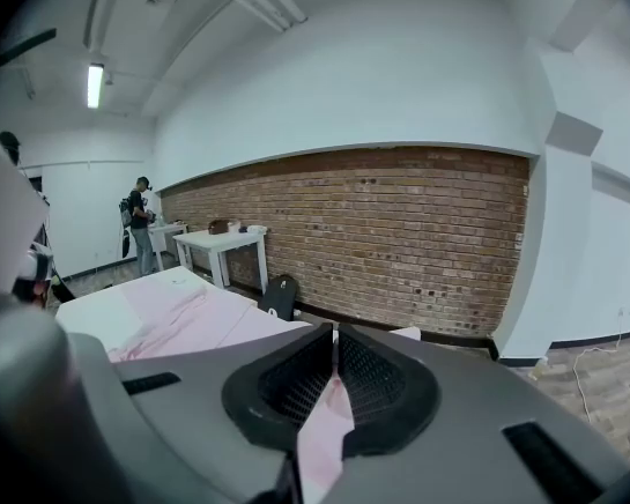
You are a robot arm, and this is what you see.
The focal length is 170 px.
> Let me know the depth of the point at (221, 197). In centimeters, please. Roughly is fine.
The camera is 196 centimeters from the point at (221, 197).
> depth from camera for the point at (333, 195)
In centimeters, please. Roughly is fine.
It's roughly 127 centimeters from the lens.
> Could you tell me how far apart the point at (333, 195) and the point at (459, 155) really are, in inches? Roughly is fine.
About 36 inches, straight-line.
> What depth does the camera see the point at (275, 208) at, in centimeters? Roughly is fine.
Its depth is about 157 centimeters.
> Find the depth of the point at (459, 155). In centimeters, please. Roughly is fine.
Estimated at 78 centimeters.
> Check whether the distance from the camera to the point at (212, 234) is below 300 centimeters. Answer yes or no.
Yes.
